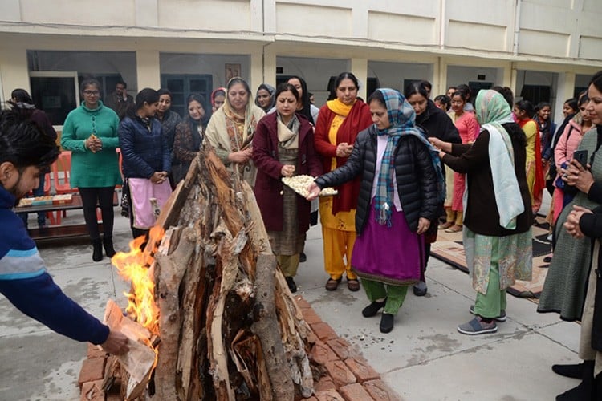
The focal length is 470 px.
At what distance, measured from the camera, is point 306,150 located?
4.41 metres

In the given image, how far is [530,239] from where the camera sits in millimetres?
3568

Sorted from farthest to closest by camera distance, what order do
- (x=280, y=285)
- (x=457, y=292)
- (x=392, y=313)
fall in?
(x=457, y=292) > (x=392, y=313) > (x=280, y=285)

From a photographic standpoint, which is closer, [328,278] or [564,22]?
[328,278]

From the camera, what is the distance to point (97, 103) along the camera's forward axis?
5496mm

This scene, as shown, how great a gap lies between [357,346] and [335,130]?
6.53ft

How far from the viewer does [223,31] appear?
35.7ft

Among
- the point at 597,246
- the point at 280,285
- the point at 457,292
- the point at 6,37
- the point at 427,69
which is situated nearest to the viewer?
the point at 597,246

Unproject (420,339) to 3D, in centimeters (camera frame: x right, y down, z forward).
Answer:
(92, 107, 359)

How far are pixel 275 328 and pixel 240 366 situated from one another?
288 millimetres

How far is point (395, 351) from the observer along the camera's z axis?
3.41 meters

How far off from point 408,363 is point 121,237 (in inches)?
185

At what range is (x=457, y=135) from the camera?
4.47 m

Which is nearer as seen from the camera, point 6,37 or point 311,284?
point 311,284

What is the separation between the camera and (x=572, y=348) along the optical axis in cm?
340

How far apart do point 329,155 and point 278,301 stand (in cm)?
186

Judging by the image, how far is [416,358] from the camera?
10.8 feet

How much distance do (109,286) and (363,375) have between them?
289cm

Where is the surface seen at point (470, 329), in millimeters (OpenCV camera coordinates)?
(1334, 1012, 3656)

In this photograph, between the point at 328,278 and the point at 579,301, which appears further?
the point at 328,278

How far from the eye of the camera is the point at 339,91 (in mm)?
4316

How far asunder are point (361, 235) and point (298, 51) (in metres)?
9.64

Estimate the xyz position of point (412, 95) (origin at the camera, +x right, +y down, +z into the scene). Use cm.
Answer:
(104, -99, 436)
